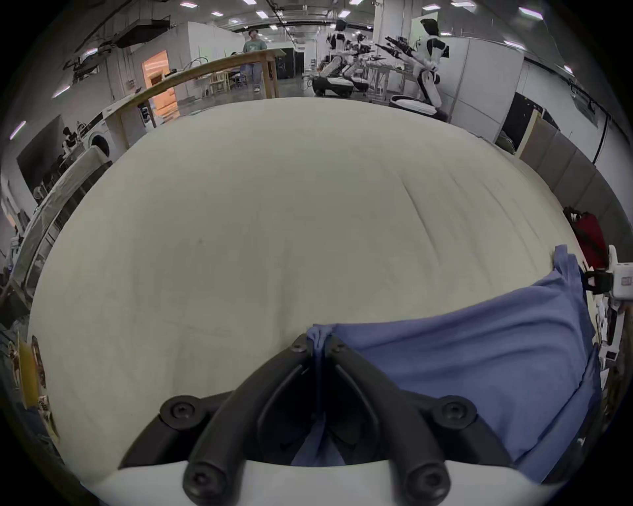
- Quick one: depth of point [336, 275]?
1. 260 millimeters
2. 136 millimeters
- 2
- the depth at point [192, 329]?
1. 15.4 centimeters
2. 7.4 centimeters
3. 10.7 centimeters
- 3
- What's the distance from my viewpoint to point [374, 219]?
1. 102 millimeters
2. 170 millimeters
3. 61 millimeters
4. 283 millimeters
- 2
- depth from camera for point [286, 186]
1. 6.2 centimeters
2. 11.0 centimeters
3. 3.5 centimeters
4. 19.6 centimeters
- 4
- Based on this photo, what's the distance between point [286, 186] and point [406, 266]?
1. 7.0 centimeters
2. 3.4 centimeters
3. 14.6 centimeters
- 3
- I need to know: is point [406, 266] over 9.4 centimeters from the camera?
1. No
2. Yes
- 2
